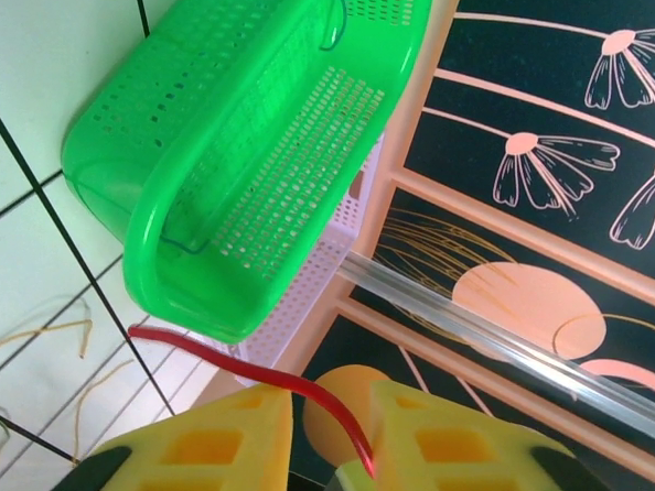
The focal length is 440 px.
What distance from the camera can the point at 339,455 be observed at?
691 mm

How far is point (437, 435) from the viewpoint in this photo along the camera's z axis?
72mm

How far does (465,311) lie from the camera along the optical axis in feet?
2.748

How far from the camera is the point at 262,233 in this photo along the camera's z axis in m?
0.432

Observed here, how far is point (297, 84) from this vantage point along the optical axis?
45.4 centimetres

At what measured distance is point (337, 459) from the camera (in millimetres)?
688

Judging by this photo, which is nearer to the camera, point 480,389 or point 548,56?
point 548,56

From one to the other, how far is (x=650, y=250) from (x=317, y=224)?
1.486 feet

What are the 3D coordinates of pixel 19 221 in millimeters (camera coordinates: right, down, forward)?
(-172, -13, 239)

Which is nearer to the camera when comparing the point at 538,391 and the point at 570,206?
the point at 570,206

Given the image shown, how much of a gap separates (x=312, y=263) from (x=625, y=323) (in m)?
0.498

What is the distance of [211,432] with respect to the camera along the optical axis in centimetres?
7.2

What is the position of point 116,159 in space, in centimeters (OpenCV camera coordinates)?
(-10.5, -4.3, 21.4)

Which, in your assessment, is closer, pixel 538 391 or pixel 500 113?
pixel 500 113

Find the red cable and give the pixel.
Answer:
[249, 372]

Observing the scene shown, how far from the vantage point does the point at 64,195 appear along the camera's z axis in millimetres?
258

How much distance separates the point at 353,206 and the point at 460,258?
207mm

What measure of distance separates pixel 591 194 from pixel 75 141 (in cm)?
57.4
